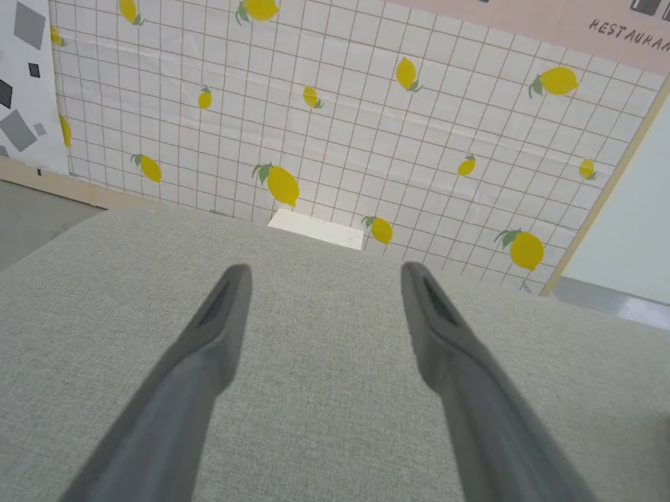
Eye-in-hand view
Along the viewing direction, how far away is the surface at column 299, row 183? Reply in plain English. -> It's 92.1 centimetres away.
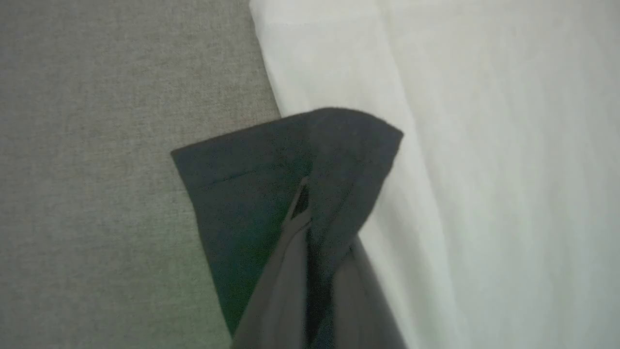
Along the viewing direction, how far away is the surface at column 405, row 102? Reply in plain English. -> It's 11.5 centimetres away.
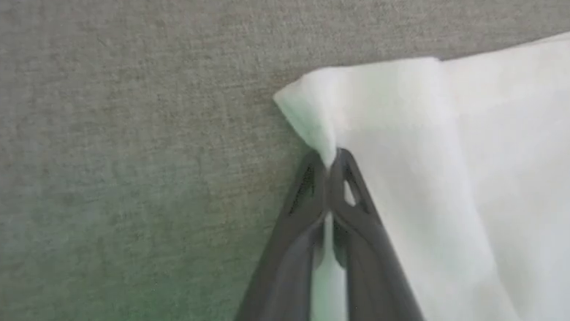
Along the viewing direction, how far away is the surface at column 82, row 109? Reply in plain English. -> It's 10.7 centimetres away.
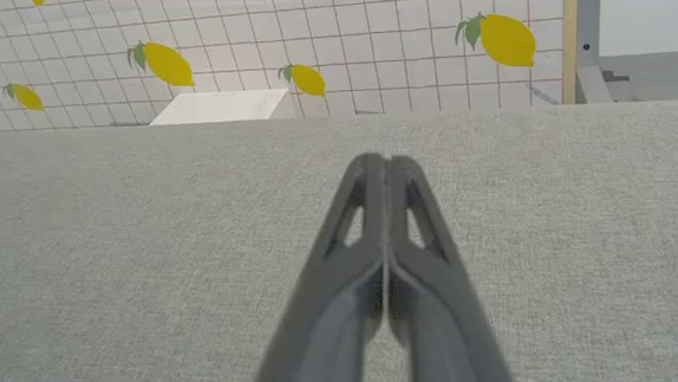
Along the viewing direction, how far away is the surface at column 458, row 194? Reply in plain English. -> It's 31.8 centimetres away.
